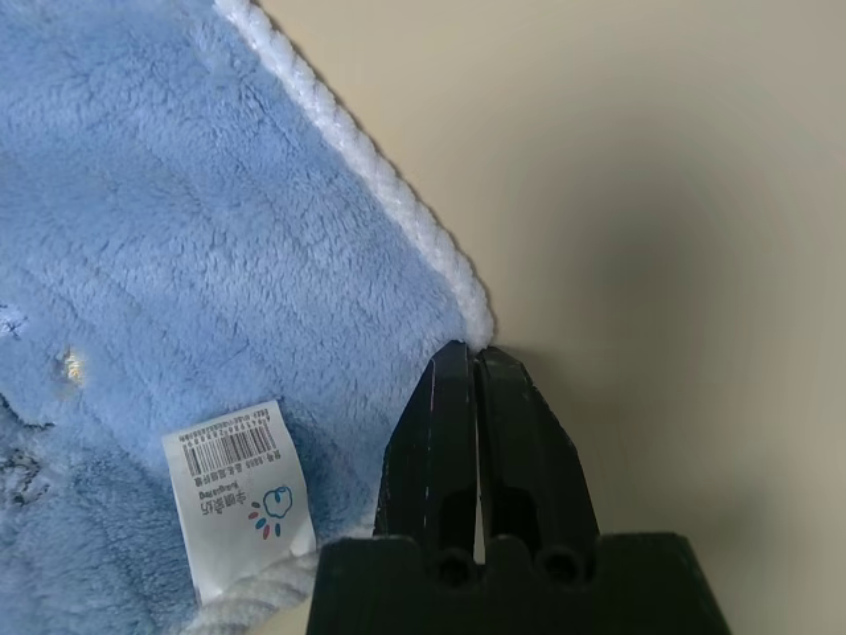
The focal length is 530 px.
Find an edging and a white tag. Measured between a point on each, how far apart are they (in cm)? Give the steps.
Edging: at (395, 199), depth ≈ 12.9 cm
White tag: at (238, 490), depth ≈ 11.5 cm
Gap across the image ≈ 7.5 cm
Depth gap = 12.9 − 11.5 = 1.4 cm
Straight-line distance = √(gap across the image² + depth gap²) = √(7.5² + 1.4²) = 7.6 cm
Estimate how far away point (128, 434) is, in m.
0.121
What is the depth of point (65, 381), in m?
0.120
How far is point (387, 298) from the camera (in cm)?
12.8
